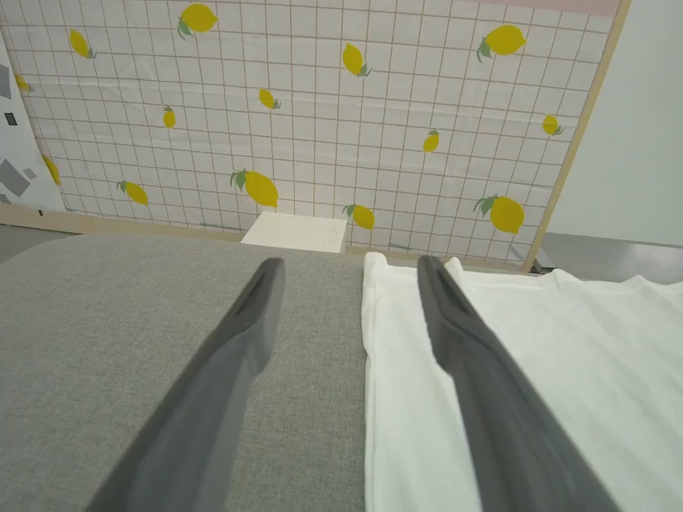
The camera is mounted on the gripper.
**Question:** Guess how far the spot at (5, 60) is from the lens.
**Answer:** 73.3 centimeters, roughly.

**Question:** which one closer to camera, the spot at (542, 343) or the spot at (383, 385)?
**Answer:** It's the spot at (383, 385).

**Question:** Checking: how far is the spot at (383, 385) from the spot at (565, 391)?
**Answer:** About 11.6 centimeters apart.

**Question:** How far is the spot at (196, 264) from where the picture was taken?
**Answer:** Around 33.5 centimeters.

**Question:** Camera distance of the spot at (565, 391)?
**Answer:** It's about 22.2 centimeters away.

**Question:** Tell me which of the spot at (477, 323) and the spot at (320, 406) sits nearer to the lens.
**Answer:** The nearer one is the spot at (477, 323).

